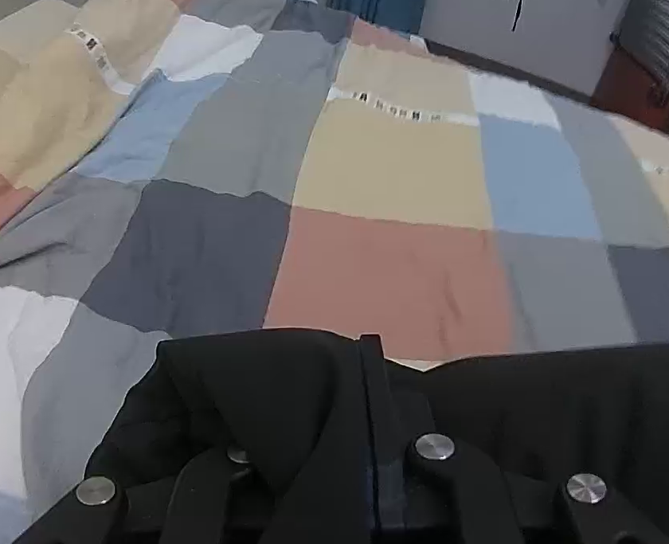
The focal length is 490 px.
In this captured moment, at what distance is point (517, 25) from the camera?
79.49 inches

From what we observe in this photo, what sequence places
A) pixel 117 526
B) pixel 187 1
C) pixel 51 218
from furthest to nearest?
pixel 187 1 > pixel 51 218 > pixel 117 526

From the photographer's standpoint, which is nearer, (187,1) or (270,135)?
(270,135)

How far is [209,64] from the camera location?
693 millimetres

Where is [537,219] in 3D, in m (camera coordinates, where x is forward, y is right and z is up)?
(0.591, 0.260, 0.064)

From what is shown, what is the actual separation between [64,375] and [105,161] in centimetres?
28.3

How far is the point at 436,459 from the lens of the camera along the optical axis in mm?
85

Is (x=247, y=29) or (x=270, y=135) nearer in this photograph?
(x=270, y=135)

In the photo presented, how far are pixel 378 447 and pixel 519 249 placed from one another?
507 mm

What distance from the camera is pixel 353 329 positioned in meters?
0.442

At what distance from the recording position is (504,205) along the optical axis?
1.964 ft

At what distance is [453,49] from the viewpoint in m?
2.175

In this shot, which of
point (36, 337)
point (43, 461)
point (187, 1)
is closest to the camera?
point (43, 461)

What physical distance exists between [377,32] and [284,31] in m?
0.194

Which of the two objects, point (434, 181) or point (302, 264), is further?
point (434, 181)

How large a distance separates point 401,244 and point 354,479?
449mm

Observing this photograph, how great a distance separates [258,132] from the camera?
1.955ft

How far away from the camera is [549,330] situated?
1.567ft

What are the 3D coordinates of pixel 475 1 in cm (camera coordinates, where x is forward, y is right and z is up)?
(197.3, 65.9, 124.5)

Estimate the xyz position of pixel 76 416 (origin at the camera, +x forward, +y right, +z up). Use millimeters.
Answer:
(308, -185, -108)

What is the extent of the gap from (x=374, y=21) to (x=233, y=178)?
71.70 inches

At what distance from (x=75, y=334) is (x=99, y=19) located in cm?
48.6

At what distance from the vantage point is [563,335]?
47.6 centimetres
